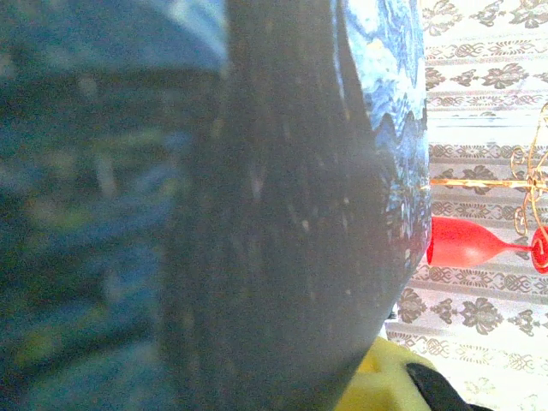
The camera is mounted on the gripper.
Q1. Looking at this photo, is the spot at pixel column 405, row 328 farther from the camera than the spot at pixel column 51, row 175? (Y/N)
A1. Y

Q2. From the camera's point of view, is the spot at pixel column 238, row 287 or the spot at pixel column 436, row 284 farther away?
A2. The spot at pixel column 436, row 284

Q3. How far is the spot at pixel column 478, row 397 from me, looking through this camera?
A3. 23.1 in

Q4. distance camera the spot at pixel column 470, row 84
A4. 25.0 in

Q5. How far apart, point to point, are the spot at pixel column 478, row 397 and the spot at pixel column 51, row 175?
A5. 29.7 in

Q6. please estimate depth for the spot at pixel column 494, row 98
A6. 26.0 in

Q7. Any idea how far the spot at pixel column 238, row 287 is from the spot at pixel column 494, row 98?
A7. 31.1 in

